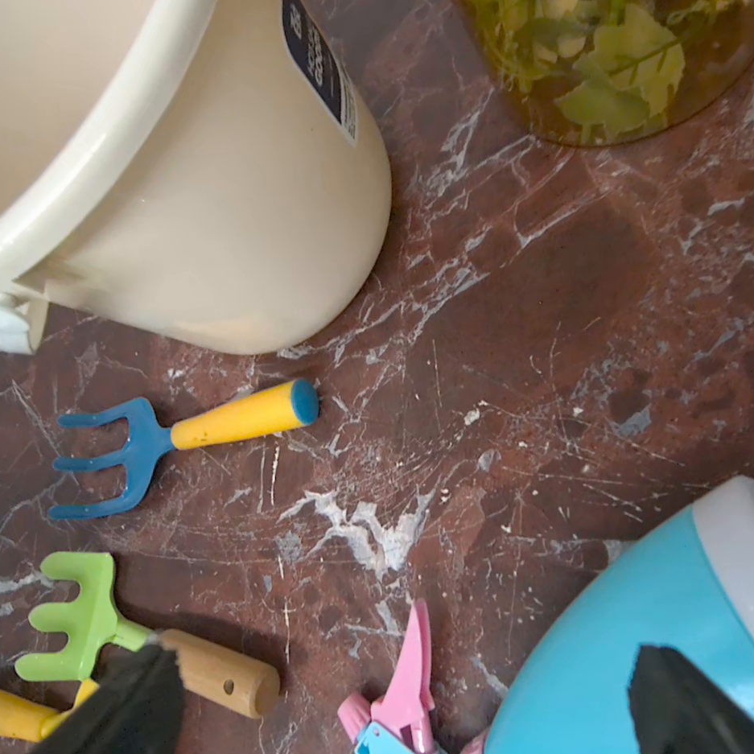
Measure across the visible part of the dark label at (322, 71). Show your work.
Actual size ≈ 6.3 cm
Endpoints: (282, 5), (357, 129)
Size in pixels = √((357 − 282)² + (129 − 5)²) = 145 px
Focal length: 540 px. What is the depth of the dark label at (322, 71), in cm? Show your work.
Depth = focal length × actual size / size in pixels = 540 × 6.3 / 145 = 23.5 cm
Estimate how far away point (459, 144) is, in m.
0.326
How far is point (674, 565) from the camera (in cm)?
16.3
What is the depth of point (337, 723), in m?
0.272
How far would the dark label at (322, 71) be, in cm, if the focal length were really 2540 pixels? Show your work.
Depth = focal length × actual size / size in pixels = 2540 × 6.3 / 145 = 110.4 cm
